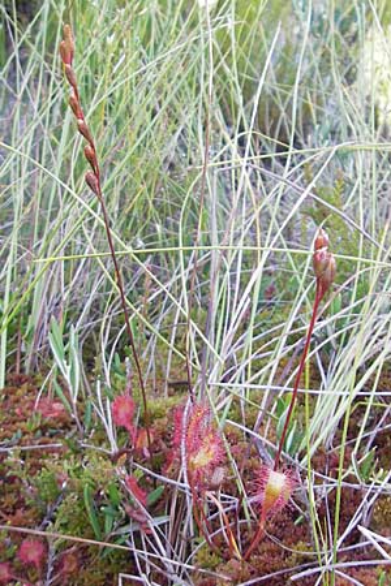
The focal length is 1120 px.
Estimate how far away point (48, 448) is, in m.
0.51
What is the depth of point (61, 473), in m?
0.46
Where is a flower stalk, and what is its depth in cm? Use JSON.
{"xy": [95, 189], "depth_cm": 39.2}
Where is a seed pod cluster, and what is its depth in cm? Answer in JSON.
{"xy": [78, 111], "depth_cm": 37.5}
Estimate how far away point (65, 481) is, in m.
0.46
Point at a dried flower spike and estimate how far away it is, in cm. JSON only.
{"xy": [323, 263], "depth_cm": 35.0}
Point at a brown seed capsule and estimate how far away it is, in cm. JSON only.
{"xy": [329, 272], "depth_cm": 35.2}
